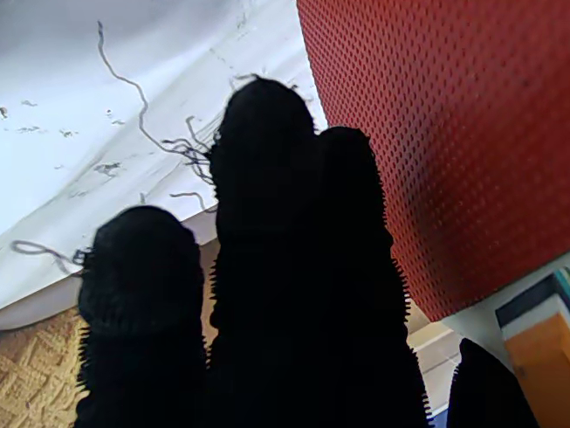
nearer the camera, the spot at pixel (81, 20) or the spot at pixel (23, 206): The spot at pixel (81, 20).
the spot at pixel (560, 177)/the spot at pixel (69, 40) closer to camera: The spot at pixel (560, 177).
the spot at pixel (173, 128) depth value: 11.0 inches.
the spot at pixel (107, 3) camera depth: 7.2 inches.
